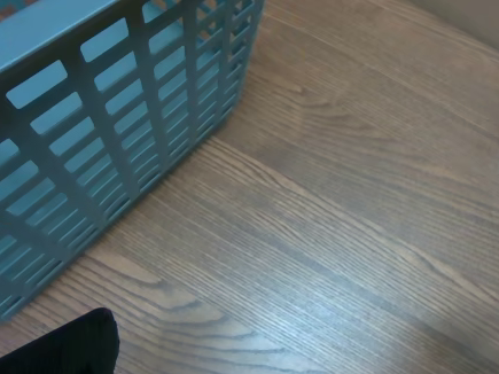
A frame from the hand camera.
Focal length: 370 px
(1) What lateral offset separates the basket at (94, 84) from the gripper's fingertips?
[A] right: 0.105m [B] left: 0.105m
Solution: B
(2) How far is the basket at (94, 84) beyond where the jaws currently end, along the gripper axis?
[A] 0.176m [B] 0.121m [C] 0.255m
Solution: B
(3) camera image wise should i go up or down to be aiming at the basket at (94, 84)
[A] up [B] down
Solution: A
